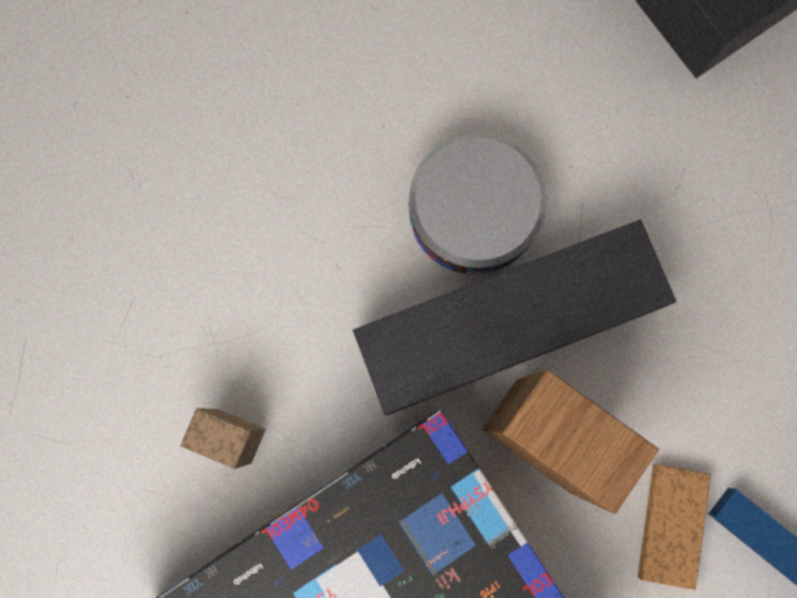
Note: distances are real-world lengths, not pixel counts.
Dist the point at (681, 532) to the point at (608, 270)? About 6.6 inches
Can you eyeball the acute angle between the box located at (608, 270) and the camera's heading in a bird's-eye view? About 72 deg
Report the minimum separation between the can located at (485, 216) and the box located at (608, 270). About 0.3 inches
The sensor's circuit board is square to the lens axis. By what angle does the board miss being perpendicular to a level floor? About 82 deg
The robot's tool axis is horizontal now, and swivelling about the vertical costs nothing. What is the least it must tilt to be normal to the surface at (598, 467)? About 90 deg
